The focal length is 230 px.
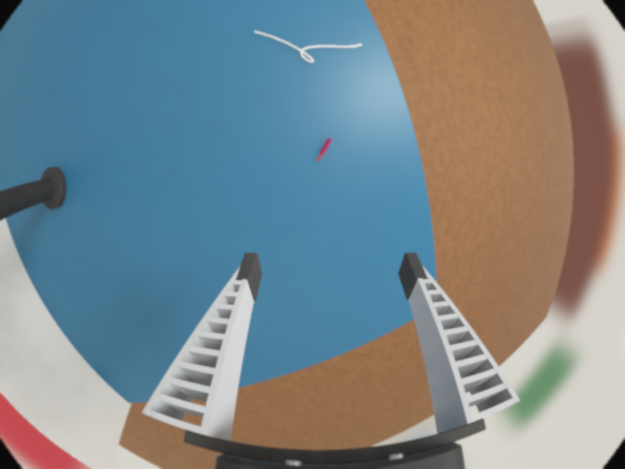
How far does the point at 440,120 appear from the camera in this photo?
1.276m

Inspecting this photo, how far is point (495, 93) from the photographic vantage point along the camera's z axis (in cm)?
128.8

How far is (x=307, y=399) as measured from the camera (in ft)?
5.982

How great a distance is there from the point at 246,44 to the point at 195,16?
12.8 cm

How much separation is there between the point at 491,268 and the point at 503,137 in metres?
1.275

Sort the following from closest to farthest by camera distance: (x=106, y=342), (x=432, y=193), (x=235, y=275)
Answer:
(x=235, y=275) < (x=106, y=342) < (x=432, y=193)

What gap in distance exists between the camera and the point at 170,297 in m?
0.392

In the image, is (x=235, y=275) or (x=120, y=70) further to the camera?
(x=120, y=70)

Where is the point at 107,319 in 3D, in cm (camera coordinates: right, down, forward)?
(-48.7, 20.1, 37.2)

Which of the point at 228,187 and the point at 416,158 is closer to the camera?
the point at 228,187

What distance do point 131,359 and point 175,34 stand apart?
73.9 cm

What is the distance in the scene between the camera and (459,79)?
1.203 metres

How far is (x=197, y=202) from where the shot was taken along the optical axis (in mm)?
355

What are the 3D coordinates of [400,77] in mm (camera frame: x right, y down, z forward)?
(551, -976, 1140)

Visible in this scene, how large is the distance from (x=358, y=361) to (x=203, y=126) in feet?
6.598

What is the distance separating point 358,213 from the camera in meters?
0.421

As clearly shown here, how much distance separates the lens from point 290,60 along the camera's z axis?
31.2 cm
